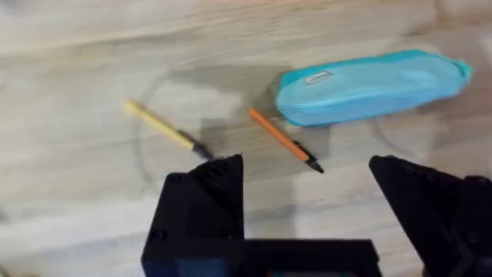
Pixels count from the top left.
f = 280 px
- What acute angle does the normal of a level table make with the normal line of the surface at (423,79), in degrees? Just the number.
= 29
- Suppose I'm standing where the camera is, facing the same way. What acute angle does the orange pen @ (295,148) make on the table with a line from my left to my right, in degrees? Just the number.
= 41
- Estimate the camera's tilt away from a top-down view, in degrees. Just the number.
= 8
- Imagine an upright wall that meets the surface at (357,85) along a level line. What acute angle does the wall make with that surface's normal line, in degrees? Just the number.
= 56
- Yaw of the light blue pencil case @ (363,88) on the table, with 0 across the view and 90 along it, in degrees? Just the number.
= 12
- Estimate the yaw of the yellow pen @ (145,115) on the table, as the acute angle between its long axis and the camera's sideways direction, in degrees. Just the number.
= 33
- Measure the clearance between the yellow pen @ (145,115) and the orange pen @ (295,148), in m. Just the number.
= 0.079
